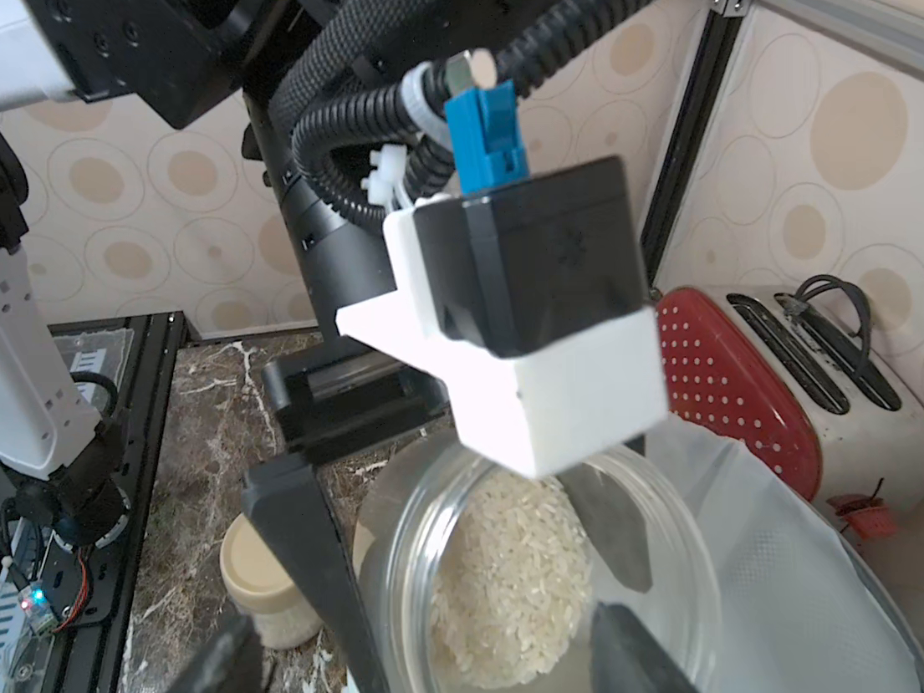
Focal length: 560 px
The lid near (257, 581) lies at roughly 44.2 cm from the camera.
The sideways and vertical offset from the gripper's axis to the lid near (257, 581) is 13.5 cm to the left and 28.2 cm down.
